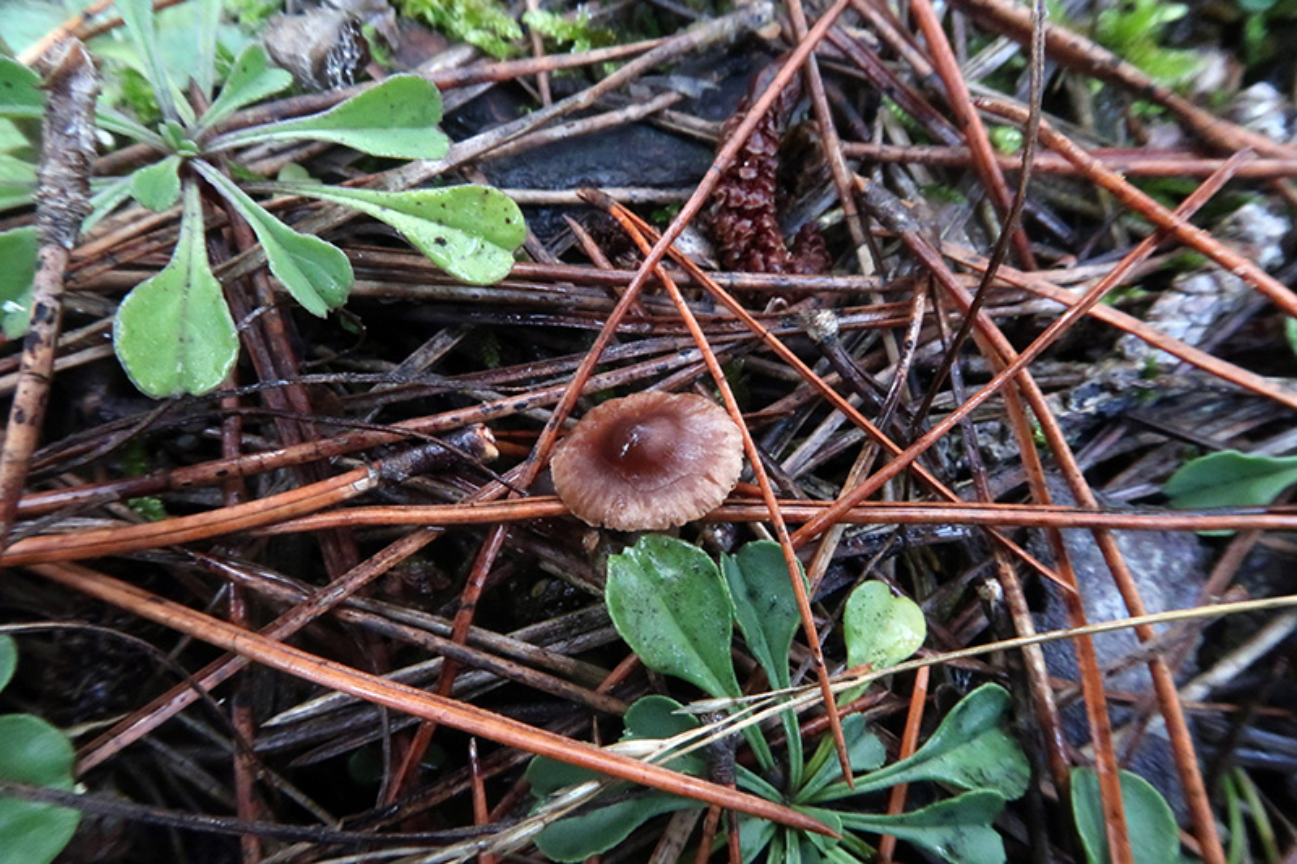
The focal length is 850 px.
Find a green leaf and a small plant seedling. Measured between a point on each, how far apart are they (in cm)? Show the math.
Green leaf: pixel (441, 222), depth ≈ 10.4 cm
Small plant seedling: pixel (766, 618), depth ≈ 9.8 cm
Difference across the image ≈ 6.1 cm
Depth difference = 10.4 - 9.8 = 0.6 cm
Total distance = √(difference across the image² + depth difference²) = √(6.1² + 0.6²) = 6.1 cm
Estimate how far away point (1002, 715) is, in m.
0.096
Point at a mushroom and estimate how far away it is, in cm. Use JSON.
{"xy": [649, 461], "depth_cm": 10.3}
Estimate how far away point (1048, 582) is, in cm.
10.6
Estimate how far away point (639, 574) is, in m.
0.096
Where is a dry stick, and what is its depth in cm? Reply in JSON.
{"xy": [412, 694], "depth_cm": 9.1}
